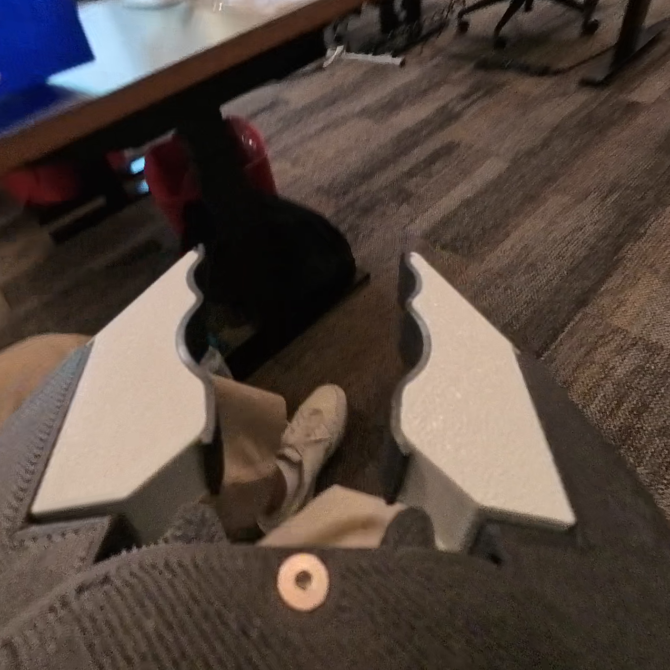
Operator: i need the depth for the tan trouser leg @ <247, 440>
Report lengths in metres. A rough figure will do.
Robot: 0.46 metres
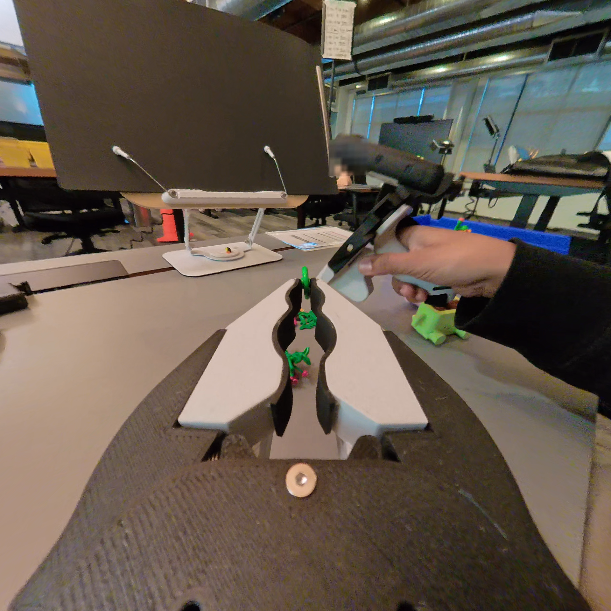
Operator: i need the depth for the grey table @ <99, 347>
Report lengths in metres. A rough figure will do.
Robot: 0.28 metres
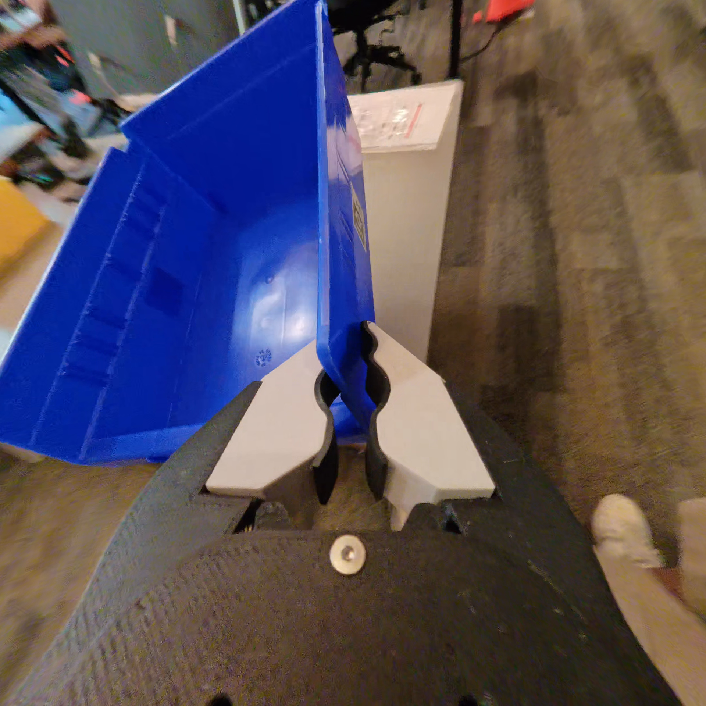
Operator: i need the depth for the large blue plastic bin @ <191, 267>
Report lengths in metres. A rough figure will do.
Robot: 0.30 metres
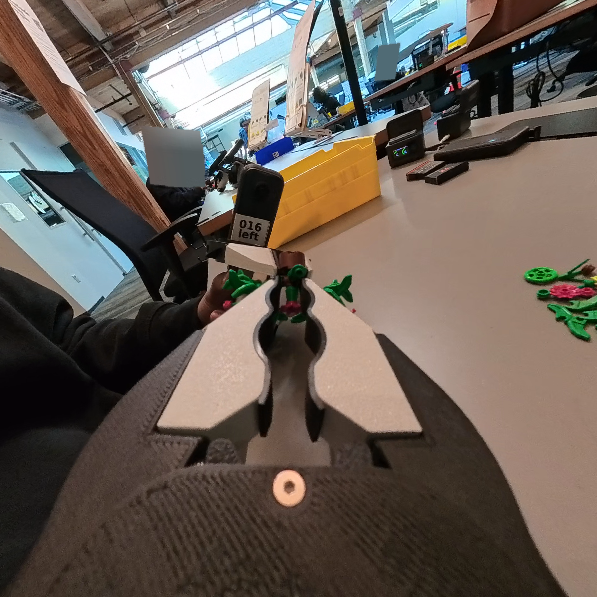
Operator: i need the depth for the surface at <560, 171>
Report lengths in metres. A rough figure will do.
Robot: 0.33 metres
